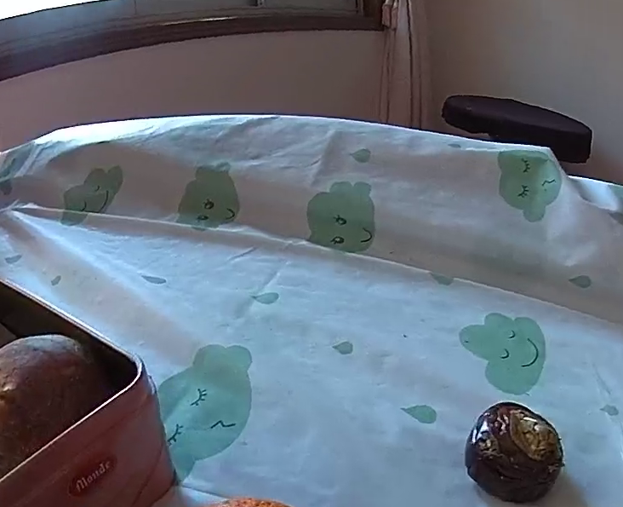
Prompt: Where along the depth axis is point (71, 3), counting from the camera in centimeters? Digits only.
Response: 115.9

Prompt: Can you measure point (95, 42) to point (117, 335) in centimeters? Digits only.
Response: 119.5

Prompt: Along the viewing direction, how far away is point (477, 322) in centimeters? Digits only.
Response: 25.8

Prompt: depth from camera for point (95, 42)
I need it in centimeters. Digits only.
Response: 117.9

Prompt: When you look at this photo, can you tell me which of the two, point (310, 51) or point (111, 276), is positioned farther away from the camera that took it?
Response: point (310, 51)

Prompt: Could you tell me how far apart point (71, 3) and point (265, 57) really are in centimeters? Digits only.
Response: 68.7

Prompt: Where along the depth axis is point (117, 335), counting from the camera in centimeters? Digits only.
Response: 23.7

Prompt: Find the distance between point (265, 57) and the camera. I need it in centimeters. Digits only.
Response: 168.5

